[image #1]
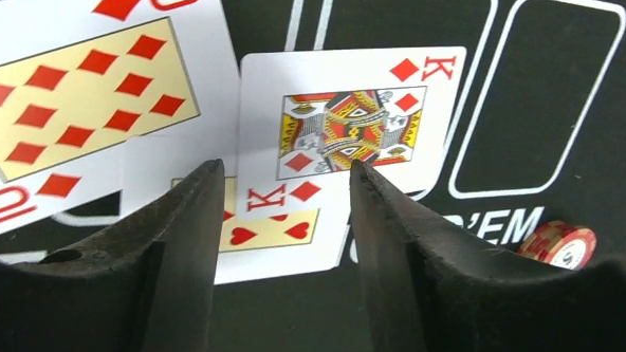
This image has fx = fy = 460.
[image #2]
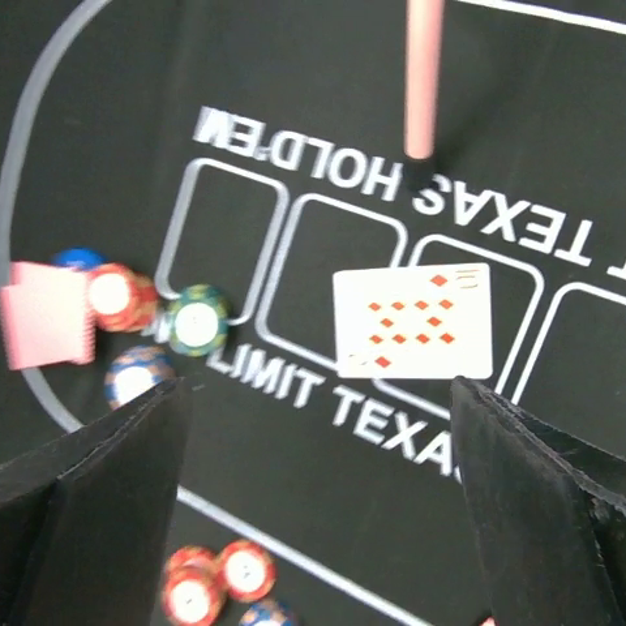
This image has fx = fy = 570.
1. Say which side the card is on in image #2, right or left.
Right.
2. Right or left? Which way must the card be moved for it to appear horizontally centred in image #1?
Right.
